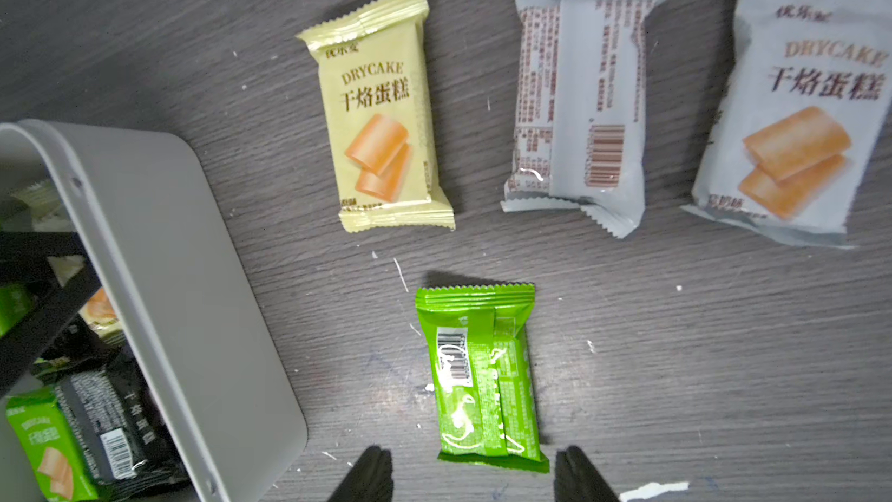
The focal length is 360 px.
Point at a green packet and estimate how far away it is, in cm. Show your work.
Location: (471, 319)
Edge pixels: (474, 286), (489, 464)
Span in pixels = sqrt((489 - 474)^2 + (464 - 286)^2) = 179 px
Physical span ≈ 8.0 cm
Distance from the camera = focal length * physical span / span in pixels = 360 * 8.0 / 179 = 16.1 cm
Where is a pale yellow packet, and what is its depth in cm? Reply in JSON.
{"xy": [366, 48], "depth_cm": 14.6}
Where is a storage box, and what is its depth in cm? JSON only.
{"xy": [128, 177], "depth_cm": 15.7}
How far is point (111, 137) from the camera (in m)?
0.159
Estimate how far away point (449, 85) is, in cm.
15.5
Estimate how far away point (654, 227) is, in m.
0.147
